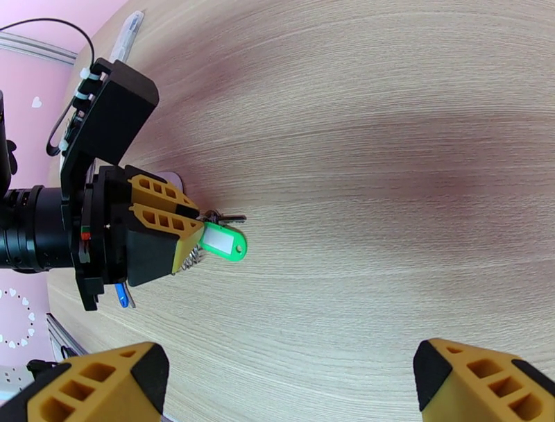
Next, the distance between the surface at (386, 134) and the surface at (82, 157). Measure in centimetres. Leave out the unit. 18.0
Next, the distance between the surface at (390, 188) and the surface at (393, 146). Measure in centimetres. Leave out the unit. 2.5
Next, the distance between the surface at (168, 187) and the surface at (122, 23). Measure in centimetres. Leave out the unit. 45.5
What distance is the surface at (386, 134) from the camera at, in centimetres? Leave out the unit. 16.6
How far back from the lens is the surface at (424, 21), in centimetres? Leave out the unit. 15.0
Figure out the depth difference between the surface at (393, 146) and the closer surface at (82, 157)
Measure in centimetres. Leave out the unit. 3.5
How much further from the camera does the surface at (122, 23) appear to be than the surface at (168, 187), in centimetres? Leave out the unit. 17.5
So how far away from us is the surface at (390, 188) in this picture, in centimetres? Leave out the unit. 16.5
